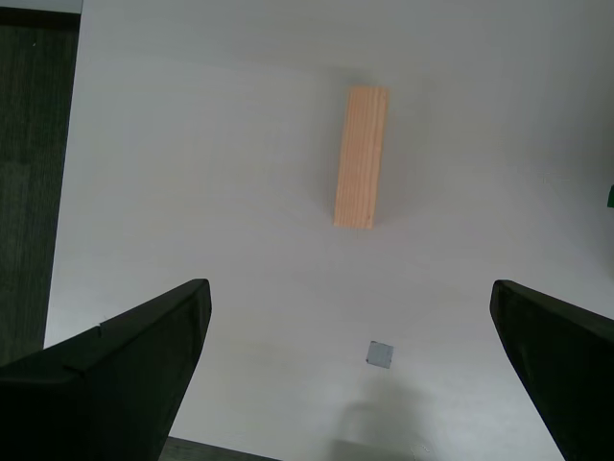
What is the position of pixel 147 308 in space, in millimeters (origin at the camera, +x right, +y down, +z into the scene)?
(-37, 16, 83)

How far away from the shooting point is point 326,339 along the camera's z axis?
0.397 m

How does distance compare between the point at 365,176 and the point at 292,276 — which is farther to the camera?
the point at 292,276

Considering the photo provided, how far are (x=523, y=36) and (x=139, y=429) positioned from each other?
446 millimetres

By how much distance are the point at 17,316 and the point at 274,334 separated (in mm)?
1254

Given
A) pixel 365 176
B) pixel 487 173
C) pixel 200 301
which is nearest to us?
pixel 200 301

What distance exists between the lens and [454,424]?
1.257ft

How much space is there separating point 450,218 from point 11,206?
4.615 ft

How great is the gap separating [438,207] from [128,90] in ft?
1.188

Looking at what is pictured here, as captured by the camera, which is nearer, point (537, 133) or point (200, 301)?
point (200, 301)

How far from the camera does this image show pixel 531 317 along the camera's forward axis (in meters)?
0.088

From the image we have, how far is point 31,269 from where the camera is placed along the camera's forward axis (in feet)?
3.978

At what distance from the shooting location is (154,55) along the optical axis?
41.3cm

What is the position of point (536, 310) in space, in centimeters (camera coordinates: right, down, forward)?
(5.1, 1.8, 8.6)

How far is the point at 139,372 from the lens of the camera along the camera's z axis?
7.1 cm

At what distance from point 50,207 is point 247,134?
3.648 ft

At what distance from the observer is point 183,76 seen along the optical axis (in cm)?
41.0

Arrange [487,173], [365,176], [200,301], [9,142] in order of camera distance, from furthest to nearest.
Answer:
1. [9,142]
2. [487,173]
3. [365,176]
4. [200,301]

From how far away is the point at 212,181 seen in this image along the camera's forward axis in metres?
0.408

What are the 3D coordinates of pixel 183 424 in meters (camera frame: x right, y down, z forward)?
(-0.148, 0.213, 0.421)

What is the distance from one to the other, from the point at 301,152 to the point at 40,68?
1244 mm

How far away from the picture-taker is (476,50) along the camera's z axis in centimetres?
37.4

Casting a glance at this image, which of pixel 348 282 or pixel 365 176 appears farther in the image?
pixel 348 282
